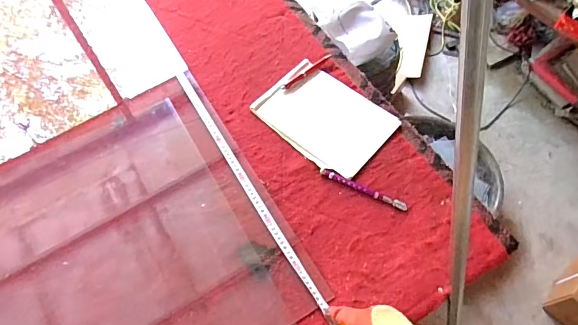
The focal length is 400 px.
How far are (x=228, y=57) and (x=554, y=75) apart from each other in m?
1.826

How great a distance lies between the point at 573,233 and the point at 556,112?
667mm

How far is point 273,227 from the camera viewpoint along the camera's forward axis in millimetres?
715

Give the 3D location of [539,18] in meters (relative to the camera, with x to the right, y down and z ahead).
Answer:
(1.279, -0.737, 2.059)

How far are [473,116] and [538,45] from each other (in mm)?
2173

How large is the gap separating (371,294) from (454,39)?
1.947 meters

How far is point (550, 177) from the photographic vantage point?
1.797 metres

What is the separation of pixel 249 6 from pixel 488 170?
1155mm

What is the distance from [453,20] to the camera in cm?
229.7

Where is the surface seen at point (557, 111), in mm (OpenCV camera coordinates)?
(1334, -252, 1999)

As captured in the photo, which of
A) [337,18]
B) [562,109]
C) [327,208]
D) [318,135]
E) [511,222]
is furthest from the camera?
[562,109]

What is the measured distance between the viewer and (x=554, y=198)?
175.5cm

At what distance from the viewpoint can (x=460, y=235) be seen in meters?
0.515

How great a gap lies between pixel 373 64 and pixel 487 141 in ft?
2.706

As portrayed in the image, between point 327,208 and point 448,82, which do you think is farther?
point 448,82

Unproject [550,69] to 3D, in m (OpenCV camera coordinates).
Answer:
(1.311, -0.466, 2.017)

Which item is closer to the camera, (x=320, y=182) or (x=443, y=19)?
(x=320, y=182)

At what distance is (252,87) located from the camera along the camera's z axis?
0.891m

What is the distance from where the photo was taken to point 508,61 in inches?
83.46

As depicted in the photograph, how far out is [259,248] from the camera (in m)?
0.702

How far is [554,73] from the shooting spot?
200.9cm

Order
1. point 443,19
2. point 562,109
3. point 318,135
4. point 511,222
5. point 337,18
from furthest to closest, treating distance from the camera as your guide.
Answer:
point 443,19 → point 562,109 → point 511,222 → point 337,18 → point 318,135

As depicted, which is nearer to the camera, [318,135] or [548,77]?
[318,135]
